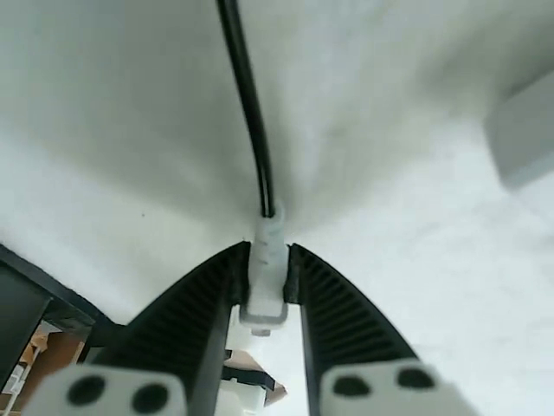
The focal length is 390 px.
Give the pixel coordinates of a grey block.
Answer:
(528, 130)

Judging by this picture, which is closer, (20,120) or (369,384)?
(369,384)

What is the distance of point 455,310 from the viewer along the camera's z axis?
151 mm

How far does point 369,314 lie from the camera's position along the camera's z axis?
9.7cm

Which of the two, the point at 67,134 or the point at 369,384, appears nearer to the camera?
the point at 369,384

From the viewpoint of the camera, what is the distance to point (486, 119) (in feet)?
0.295

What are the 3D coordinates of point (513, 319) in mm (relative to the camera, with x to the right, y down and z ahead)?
(92, 44, 150)

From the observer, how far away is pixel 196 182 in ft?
0.395

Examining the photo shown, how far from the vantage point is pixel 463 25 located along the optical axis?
7.6 cm

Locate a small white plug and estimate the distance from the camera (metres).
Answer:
(267,273), 0.121 metres

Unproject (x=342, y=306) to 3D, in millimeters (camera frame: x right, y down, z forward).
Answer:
(18, 27, 101)

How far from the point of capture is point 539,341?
0.158 meters

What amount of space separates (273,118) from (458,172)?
50 millimetres

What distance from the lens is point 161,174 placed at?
0.120 m

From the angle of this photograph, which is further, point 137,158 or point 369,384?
point 137,158

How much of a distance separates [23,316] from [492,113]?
0.660 ft

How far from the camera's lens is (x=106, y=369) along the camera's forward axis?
7.7cm

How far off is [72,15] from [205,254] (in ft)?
0.291

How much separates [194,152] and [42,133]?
45 millimetres
